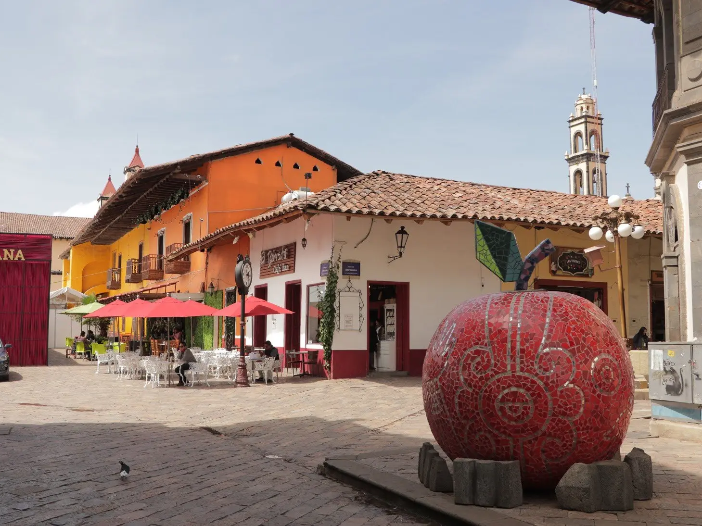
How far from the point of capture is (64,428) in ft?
32.4

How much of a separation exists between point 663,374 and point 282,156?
19487 millimetres

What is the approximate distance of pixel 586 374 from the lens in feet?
15.9

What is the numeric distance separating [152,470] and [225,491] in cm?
124

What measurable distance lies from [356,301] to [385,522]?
12057mm

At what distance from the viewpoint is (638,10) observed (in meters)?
13.7

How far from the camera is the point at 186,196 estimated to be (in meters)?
27.0

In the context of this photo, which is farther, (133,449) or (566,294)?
(133,449)

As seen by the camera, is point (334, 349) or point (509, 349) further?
point (334, 349)

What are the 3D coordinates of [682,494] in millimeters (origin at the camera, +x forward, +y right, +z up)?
(5456, 2536, -1768)

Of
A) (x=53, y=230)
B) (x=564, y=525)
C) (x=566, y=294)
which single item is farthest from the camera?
(x=53, y=230)

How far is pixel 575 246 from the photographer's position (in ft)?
67.0

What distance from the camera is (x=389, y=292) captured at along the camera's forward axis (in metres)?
19.1

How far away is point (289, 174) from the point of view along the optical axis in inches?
1048

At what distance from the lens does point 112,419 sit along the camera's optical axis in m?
11.1

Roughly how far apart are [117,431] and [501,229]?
6.32 meters

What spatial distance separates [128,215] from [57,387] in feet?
59.9

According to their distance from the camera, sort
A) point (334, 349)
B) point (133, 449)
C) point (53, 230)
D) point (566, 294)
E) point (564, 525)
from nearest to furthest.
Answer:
point (564, 525) → point (566, 294) → point (133, 449) → point (334, 349) → point (53, 230)

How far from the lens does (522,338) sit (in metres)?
4.92

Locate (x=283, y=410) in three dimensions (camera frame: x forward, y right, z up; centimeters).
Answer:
(1191, -113, -246)

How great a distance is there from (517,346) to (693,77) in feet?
21.8

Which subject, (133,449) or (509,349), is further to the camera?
(133,449)

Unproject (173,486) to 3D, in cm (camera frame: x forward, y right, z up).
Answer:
(619, -154, -195)
